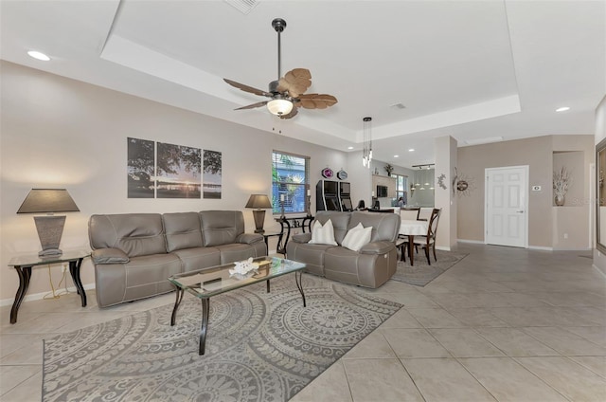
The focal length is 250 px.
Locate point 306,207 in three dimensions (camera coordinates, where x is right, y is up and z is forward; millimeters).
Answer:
(86, -161, 6480)

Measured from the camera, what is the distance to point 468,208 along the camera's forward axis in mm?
6934

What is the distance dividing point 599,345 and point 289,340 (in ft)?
8.24

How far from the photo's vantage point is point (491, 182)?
661 centimetres

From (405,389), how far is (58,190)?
3.87 metres

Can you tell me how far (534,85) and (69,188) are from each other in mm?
6205

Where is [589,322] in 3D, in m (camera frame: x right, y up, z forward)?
(2.74, -1.16, 2.37)

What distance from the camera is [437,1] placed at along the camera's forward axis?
7.23 feet

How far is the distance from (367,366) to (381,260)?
65.5 inches

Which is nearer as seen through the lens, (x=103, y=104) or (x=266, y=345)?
(x=266, y=345)

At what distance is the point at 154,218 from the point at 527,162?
8.15 meters

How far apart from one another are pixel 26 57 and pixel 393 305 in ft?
16.0

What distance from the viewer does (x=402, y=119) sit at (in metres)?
5.43

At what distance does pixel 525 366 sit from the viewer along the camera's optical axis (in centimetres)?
176

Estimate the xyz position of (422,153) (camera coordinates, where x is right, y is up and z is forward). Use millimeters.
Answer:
(3734, 1491, 7746)

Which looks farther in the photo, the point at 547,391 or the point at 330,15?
the point at 330,15

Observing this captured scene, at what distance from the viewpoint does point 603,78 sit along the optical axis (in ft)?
10.1

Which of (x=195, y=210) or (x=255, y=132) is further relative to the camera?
(x=255, y=132)

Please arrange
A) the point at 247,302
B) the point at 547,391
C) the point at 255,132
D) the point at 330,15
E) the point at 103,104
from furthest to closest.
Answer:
1. the point at 255,132
2. the point at 103,104
3. the point at 247,302
4. the point at 330,15
5. the point at 547,391

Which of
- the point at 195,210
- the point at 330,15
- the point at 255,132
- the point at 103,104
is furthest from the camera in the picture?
the point at 255,132

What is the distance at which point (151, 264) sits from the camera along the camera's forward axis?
2.96 m

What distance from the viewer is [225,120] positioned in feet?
15.6

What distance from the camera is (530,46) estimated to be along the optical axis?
2.48 meters
